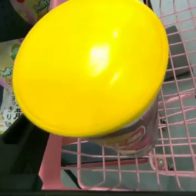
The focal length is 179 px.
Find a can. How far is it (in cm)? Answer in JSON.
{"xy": [92, 70], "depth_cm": 6.9}
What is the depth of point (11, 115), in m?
0.48
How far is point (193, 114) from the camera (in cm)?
81.7
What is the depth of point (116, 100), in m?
0.06
